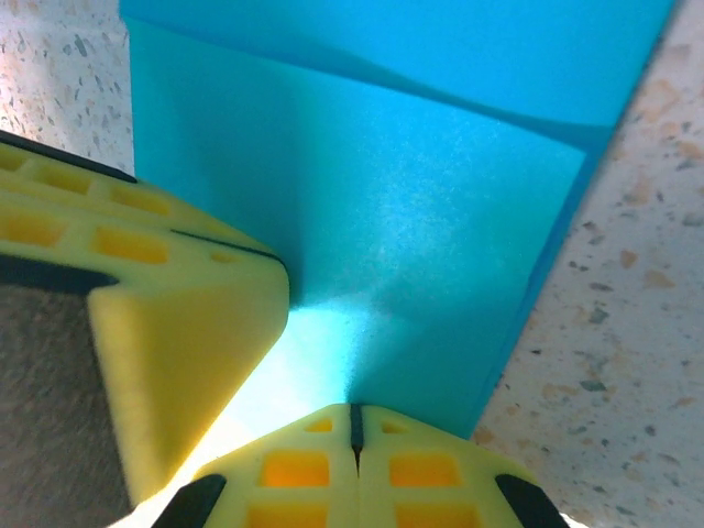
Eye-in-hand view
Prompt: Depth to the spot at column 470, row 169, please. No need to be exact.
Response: Looks like 6 cm.

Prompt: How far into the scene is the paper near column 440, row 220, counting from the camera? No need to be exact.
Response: I'd estimate 7 cm.

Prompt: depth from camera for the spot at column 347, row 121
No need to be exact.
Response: I'd say 7 cm.

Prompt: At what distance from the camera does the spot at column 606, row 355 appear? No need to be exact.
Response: 6 cm or so.

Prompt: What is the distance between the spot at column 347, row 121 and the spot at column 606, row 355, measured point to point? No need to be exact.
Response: 5 cm

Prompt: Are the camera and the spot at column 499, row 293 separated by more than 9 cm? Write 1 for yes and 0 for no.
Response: 0

